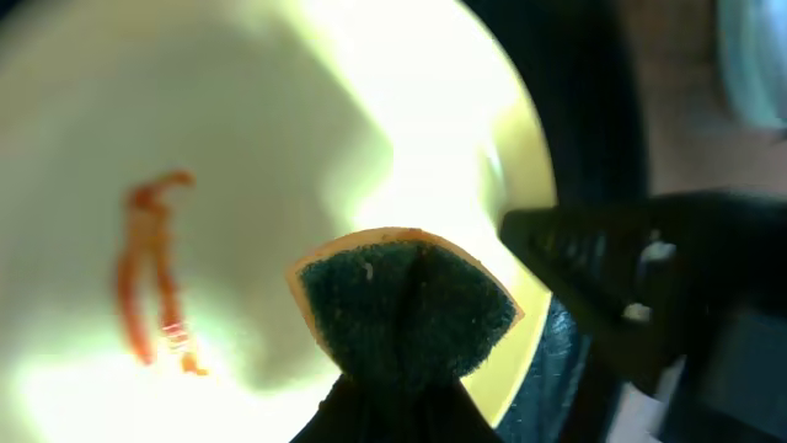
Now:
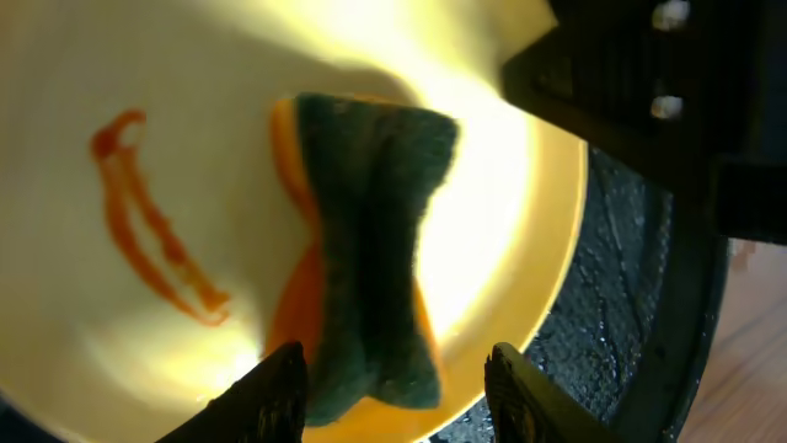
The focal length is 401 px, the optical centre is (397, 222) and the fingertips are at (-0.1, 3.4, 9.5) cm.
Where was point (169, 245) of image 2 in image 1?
[169, 311]
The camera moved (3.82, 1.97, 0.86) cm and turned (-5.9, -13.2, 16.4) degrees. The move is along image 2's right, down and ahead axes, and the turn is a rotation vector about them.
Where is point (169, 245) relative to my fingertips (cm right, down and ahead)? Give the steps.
Same point in image 1: (169, 311)
Lens distortion: small
With the camera's turn undone = (169, 311) rotated by (5.9, 13.2, -16.4) degrees = (305, 305)
Disparity in x = 305 - 169 = 136 px
Pixels from centre = 305 - 397 = -92 px
Depth = (focal length * move right - pixels from centre * move ahead) / disparity = (401 * 3.82 - (-92) * 0.86) / 136 = (1531.82 - (-79.12)) / 136 = 1610.94 / 136 = 11.8 cm
Right of the camera = (x - centre x) * depth / focal length = (169 - 397) * 11.8 / 401 = -6.7 cm
Down from the camera = (y - centre y) * depth / focal length = (245 - 222) * 11.8 / 401 = 0.7 cm
From the fingertips = (right, down, depth) - fingertips = (-6.7, 0.7, 11.8) - (-0.1, 3.4, 9.5) = (-6.6, -2.7, 2.3) cm
Between the fingers? no
